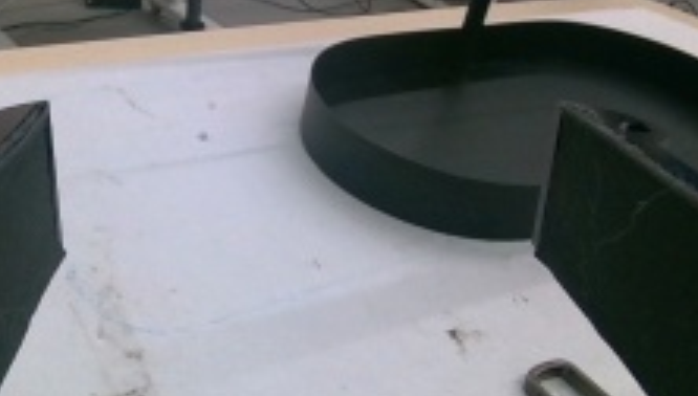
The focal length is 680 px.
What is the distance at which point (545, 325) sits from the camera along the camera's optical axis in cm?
27.7

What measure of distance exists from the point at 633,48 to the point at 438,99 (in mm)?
162

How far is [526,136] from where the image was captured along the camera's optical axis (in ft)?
1.356

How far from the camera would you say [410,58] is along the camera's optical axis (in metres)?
0.434

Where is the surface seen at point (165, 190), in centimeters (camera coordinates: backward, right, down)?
(-29.4, -8.2, -0.3)

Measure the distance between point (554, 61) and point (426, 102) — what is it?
5.29 inches

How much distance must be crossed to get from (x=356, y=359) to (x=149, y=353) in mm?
70

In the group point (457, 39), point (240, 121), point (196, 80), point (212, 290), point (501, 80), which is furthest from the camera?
point (501, 80)

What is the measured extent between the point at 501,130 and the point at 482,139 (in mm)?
22

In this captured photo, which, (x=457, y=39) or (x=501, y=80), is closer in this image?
(x=457, y=39)

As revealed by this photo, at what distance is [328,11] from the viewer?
250.1cm

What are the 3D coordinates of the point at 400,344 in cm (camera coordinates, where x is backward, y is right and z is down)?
(-25.1, 1.7, 5.1)

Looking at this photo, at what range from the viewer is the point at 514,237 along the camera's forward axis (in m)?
0.318

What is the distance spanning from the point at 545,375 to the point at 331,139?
13.4 centimetres

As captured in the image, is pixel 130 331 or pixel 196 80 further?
pixel 196 80

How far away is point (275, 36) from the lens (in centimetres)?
48.6

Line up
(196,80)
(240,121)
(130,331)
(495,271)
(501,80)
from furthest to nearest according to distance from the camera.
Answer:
(501,80)
(196,80)
(240,121)
(495,271)
(130,331)

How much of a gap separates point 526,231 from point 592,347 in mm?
60

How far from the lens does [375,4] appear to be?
262.5cm

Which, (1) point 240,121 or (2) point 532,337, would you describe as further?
(1) point 240,121

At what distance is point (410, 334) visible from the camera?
256 mm

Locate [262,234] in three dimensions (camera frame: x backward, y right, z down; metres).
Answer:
(-0.285, -0.037, 0.015)

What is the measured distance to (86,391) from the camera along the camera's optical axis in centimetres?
20.3
